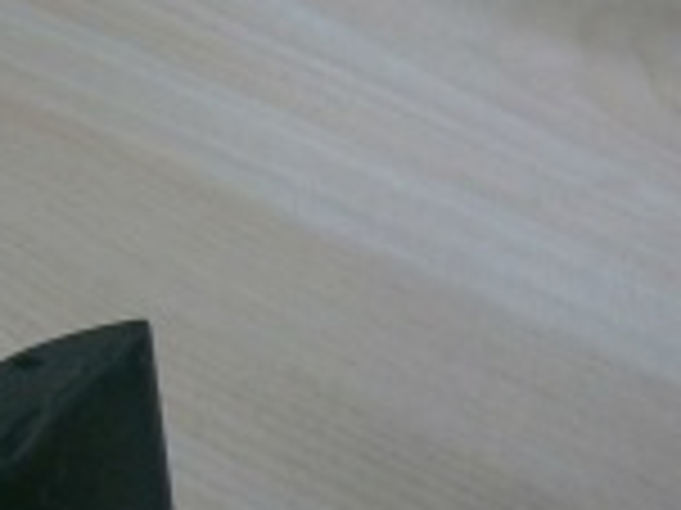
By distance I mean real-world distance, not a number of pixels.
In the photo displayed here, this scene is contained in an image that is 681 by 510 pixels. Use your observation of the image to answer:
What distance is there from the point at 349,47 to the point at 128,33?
0.165ft

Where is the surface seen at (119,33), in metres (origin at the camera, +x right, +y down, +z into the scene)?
(-0.047, -0.049, 0.233)

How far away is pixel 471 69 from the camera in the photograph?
0.679 ft

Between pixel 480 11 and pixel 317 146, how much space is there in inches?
1.86

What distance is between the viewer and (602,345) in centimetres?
17.1

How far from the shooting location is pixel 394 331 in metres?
0.18

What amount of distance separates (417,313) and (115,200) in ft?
0.22

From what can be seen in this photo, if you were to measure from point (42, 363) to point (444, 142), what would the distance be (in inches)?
5.09

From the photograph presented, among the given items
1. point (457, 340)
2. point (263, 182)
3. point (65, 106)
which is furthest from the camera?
point (65, 106)

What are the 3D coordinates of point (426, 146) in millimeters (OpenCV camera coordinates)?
(18, -22, 200)

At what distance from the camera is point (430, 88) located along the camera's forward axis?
0.680 ft

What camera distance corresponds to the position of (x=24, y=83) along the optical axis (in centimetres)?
23.1

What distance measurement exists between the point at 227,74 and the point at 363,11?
0.03 meters

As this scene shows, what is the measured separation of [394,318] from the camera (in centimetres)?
18.3

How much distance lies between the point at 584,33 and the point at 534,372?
78 millimetres

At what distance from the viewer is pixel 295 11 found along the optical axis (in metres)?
0.23

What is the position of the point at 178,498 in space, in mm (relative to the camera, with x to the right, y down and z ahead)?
(-27, 42, 175)

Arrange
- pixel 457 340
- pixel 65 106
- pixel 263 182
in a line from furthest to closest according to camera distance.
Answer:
1. pixel 65 106
2. pixel 263 182
3. pixel 457 340

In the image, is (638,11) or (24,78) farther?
(24,78)

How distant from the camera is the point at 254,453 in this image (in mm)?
177

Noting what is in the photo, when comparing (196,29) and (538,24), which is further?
(196,29)

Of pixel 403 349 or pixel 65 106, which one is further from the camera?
pixel 65 106

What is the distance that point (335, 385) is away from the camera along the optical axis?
0.18m
